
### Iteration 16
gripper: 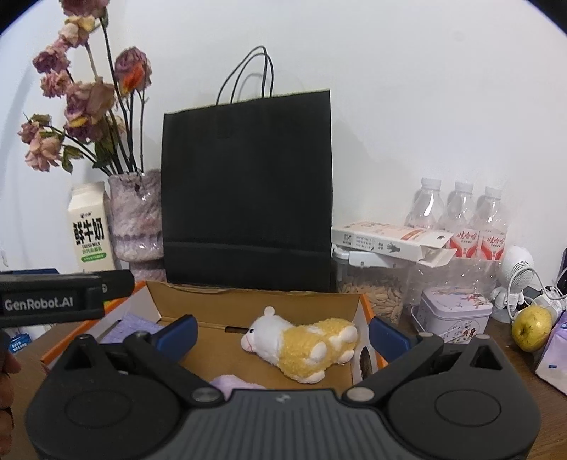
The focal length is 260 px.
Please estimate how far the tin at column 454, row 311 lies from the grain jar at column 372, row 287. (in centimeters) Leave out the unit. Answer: 12.1
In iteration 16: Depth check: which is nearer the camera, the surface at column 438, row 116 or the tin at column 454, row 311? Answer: tin at column 454, row 311
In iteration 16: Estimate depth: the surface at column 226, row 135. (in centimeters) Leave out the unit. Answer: 31.5

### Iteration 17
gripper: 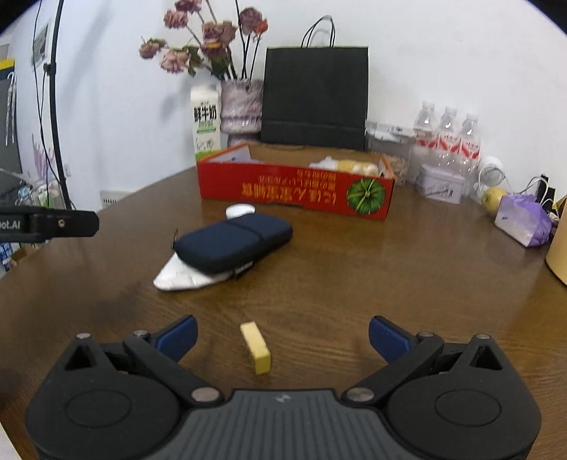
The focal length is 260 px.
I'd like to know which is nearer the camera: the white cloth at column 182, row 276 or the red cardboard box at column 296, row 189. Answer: white cloth
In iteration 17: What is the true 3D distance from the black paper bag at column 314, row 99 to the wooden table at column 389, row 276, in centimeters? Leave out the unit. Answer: 46.3
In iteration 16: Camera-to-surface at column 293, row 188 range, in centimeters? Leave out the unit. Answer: 31.0
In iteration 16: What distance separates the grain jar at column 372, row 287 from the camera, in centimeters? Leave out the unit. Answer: 34.5
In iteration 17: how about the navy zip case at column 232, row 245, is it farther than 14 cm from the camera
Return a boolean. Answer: true
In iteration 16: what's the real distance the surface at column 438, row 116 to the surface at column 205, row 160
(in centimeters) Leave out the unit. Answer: 37.4
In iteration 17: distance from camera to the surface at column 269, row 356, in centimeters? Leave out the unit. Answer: 15.9
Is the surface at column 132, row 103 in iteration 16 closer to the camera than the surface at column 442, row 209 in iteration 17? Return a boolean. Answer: true
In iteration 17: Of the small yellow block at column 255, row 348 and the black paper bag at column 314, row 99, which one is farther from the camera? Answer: black paper bag
